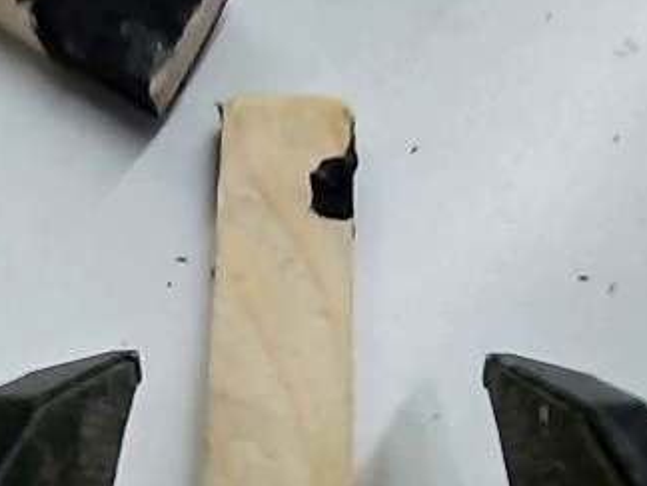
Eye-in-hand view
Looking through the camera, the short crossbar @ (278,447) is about 3.9 inches away.
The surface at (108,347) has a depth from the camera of 4.4 inches.
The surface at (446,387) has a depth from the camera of 4.5 inches.
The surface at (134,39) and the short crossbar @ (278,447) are 3.1 inches apart.
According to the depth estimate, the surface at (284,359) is 4.1 inches from the camera.
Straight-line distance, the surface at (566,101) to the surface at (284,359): 3.3 inches.
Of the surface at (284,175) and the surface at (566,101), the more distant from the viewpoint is the surface at (566,101).
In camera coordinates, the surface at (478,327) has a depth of 4.7 inches.
